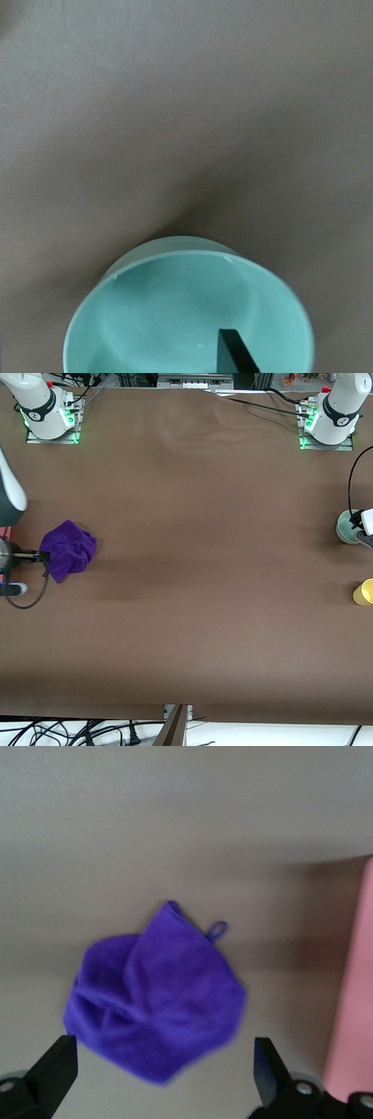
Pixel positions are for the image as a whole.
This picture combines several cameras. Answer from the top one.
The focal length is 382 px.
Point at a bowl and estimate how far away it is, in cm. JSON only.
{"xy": [187, 336], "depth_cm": 22.3}
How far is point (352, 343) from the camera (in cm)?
23.1
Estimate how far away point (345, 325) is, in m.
0.227
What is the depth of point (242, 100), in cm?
18.6
